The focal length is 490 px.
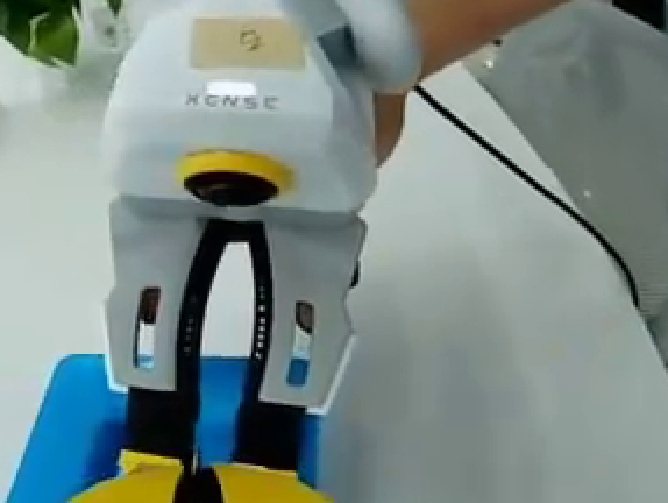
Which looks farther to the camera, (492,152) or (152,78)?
(492,152)

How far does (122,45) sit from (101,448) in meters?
0.75

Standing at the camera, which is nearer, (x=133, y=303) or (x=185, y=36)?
(x=185, y=36)

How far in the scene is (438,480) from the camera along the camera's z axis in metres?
0.22

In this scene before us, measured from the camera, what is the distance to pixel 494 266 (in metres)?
0.34

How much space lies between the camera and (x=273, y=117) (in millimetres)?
99

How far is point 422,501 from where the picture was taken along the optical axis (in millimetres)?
213

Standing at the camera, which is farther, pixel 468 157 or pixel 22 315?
pixel 468 157

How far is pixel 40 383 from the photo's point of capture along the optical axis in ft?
0.82

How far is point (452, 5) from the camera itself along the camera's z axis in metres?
0.20

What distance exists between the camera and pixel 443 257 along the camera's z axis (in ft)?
1.14

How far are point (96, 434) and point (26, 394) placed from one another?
6.5cm

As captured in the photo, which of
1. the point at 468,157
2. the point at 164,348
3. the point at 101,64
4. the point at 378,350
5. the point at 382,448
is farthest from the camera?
the point at 101,64

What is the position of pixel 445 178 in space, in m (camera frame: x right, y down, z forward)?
(0.100, -0.063, 0.424)

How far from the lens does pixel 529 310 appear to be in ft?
1.01

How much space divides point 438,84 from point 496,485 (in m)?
0.49

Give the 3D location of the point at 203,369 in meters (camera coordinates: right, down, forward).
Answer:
(-0.057, 0.054, 0.213)

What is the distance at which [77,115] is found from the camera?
546 millimetres

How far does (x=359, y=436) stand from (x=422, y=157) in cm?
28.5

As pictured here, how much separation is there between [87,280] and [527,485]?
1.024 feet

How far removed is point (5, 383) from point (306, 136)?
0.26 m

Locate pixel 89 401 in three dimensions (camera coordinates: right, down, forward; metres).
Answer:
(-0.117, 0.076, 0.213)

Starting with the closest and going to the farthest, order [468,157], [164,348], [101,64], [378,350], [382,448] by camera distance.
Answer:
[164,348] → [382,448] → [378,350] → [468,157] → [101,64]
